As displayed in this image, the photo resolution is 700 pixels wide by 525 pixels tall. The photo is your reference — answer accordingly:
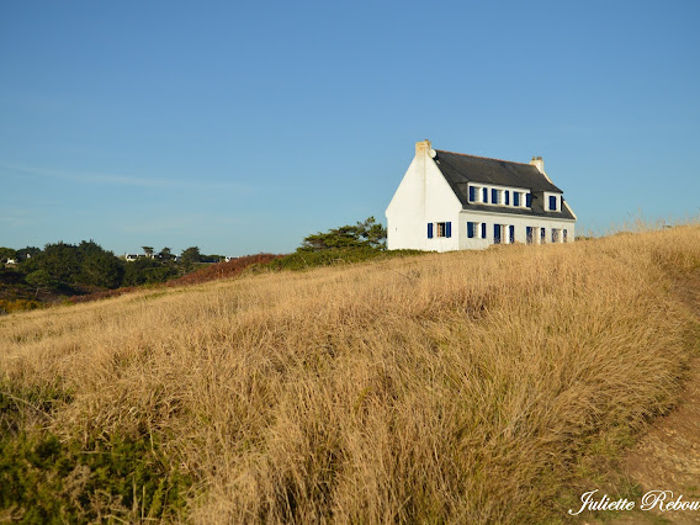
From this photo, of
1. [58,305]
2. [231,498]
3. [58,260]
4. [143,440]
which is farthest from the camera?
[58,260]

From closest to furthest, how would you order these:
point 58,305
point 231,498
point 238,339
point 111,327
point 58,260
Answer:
point 231,498 → point 238,339 → point 111,327 → point 58,305 → point 58,260

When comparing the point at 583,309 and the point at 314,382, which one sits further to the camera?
the point at 583,309

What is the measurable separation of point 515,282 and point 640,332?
107 inches

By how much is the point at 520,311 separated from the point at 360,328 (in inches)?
82.1

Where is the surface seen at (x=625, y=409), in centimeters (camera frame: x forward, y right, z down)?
(561, 273, 146)

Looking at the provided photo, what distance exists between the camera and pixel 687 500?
4.64m

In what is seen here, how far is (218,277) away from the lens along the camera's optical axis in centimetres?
2817

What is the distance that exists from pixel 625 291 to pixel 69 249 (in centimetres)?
6188

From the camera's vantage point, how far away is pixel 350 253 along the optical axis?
28328mm

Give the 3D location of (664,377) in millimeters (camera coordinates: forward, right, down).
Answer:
(6156, 3428, 1254)

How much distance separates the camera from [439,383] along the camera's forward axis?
5.28 meters

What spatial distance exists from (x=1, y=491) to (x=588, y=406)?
197 inches

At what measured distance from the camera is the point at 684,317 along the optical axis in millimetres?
8059

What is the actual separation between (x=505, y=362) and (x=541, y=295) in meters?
2.64

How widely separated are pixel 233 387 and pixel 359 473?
1799 millimetres

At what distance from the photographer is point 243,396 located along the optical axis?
5.21 metres

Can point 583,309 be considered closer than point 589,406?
No

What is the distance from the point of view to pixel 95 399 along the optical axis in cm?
531

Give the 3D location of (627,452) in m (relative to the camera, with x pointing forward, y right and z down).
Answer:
(5.24, 2.57, 1.76)

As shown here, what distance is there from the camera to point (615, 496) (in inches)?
183

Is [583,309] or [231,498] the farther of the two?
[583,309]

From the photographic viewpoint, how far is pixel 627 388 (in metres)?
5.78
